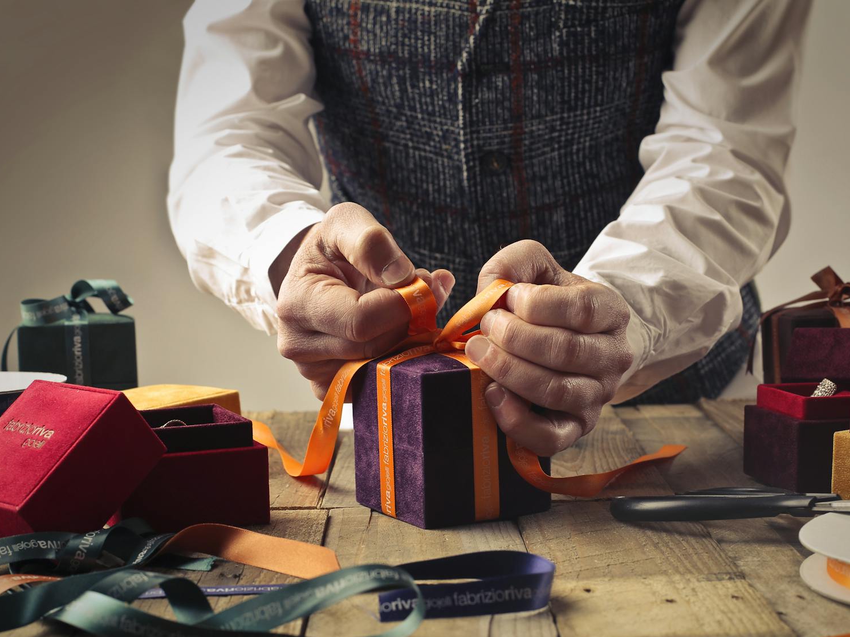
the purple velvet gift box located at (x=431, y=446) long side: 9.7 centimeters.
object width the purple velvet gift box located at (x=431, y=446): 6.8 centimeters.
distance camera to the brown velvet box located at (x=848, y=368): 74.3 centimeters.
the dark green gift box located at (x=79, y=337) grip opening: 7.4 centimeters.
